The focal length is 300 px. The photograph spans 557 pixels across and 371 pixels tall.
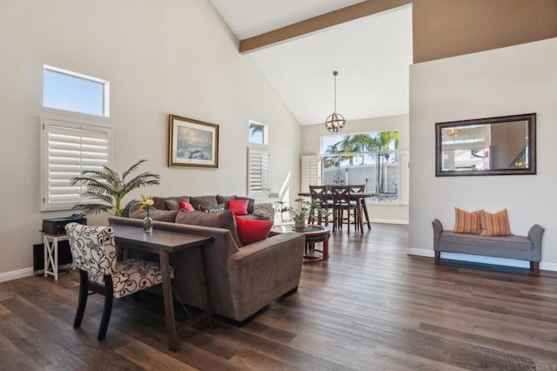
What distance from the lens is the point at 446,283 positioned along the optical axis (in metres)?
3.45

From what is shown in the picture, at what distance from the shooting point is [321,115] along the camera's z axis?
348 inches

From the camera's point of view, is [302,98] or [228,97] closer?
[228,97]

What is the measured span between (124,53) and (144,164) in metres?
1.74

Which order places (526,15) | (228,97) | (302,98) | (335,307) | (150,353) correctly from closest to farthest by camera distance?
(150,353), (335,307), (526,15), (228,97), (302,98)

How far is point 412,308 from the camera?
2742mm

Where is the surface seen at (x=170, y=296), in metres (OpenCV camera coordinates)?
(-0.78, 0.79, 2.14)

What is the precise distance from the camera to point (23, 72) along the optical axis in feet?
11.9

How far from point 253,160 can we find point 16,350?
18.9 ft

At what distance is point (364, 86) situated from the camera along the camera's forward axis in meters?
7.29

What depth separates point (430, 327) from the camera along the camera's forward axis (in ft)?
7.81

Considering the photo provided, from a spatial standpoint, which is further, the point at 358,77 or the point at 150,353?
the point at 358,77

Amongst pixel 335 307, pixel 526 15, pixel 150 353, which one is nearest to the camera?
pixel 150 353

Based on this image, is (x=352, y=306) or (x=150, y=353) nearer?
(x=150, y=353)

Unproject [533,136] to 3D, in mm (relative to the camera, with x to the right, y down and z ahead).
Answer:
(3415, -660, 4004)

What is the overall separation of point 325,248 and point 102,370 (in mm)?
3189

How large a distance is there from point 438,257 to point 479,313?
1694mm

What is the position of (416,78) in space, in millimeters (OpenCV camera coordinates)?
(2179, -1684, 4715)

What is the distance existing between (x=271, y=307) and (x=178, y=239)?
1.13m

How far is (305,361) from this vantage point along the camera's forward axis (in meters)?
1.95

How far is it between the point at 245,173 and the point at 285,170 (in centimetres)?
179

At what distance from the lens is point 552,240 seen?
155 inches

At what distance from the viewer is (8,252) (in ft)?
11.8
